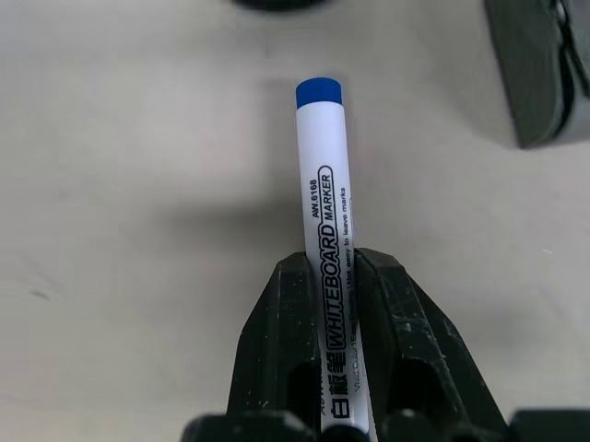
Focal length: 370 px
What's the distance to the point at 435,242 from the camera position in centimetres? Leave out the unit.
11.1

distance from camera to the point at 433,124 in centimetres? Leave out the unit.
11.2

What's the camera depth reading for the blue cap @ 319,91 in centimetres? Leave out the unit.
9.8

